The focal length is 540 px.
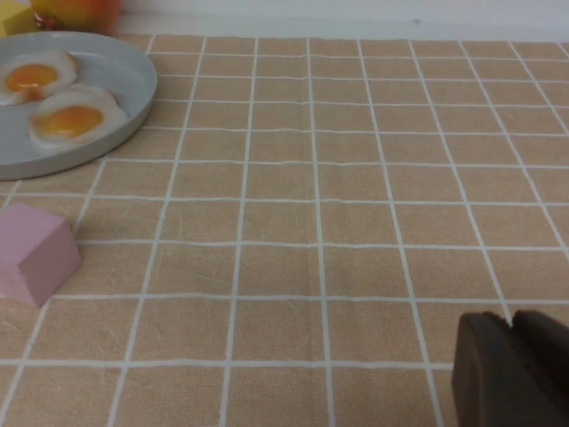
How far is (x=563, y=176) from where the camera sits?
14.59 inches

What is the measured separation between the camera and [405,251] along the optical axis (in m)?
0.315

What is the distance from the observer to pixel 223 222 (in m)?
0.329

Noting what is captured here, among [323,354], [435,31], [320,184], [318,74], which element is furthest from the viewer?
[435,31]

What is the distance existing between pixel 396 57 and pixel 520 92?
0.112 metres

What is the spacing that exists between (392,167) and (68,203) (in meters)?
0.214

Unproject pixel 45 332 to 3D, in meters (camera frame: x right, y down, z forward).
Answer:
(-0.119, 0.059, 0.268)

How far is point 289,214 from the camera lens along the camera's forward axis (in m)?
0.335

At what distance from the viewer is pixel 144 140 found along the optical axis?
0.390 m

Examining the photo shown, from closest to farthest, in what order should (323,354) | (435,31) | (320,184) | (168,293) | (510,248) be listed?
(323,354), (168,293), (510,248), (320,184), (435,31)

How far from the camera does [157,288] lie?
29.0 centimetres

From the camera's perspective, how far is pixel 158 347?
26.3 cm

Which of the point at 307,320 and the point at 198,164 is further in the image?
the point at 198,164

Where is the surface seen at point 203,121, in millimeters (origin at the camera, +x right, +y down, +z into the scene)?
(-61, -70, 410)

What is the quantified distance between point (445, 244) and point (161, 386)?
0.179 metres

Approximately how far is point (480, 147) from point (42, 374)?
1.042 feet

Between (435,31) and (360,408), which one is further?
(435,31)

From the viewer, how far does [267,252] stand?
31.2 centimetres

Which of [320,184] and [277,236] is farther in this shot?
[320,184]

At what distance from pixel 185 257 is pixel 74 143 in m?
0.131

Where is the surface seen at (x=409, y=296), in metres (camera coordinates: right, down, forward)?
(0.068, 0.045, 0.290)

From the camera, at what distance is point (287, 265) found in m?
0.304

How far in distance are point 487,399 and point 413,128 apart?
0.345 meters
